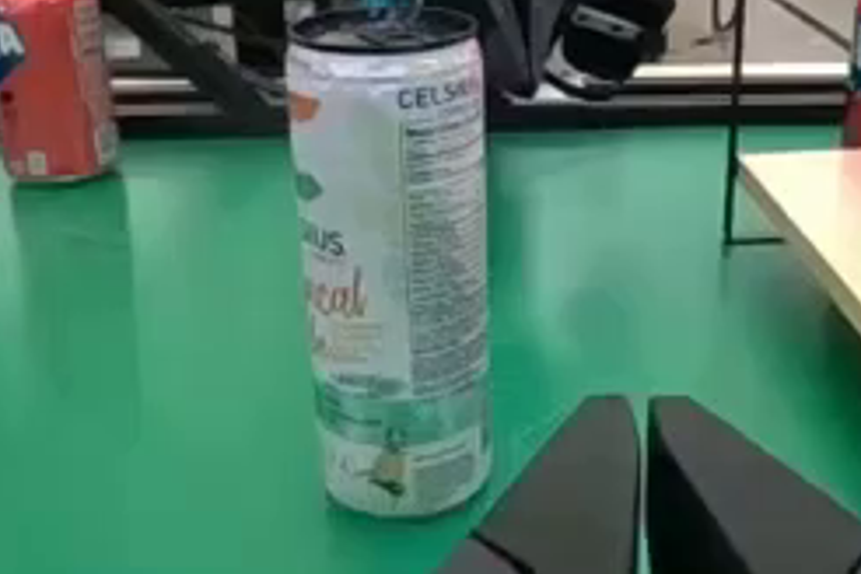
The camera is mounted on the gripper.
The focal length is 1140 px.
If a lamp at the camera lit two equally pale objects, which would get less light, the silver can at (386,68) or the red can at (36,12)? Answer: the red can
To crop this photo so the silver can at (386,68) stays in but the red can at (36,12) is cut off, which side should I trim from, right or left? Answer: left
If a depth cutoff kept only the closer of the red can at (36,12) and the silver can at (386,68), would the red can at (36,12) be kept? Answer: no
